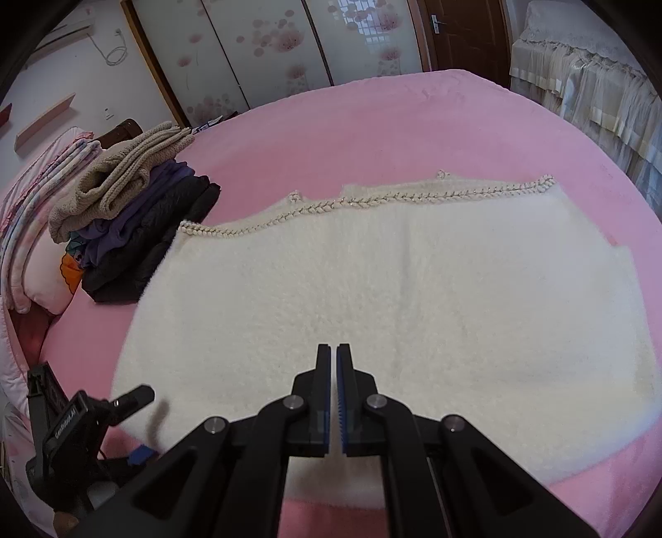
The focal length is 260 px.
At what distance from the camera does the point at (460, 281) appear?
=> about 0.189 meters
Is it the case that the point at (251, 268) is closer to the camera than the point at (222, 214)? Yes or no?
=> yes
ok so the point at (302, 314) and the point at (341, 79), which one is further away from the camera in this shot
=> the point at (341, 79)
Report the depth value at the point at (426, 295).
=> about 0.187 meters
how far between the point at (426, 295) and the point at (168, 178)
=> about 0.484 meters
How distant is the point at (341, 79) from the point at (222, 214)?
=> about 1.756 meters
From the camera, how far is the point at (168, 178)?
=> about 0.382 meters
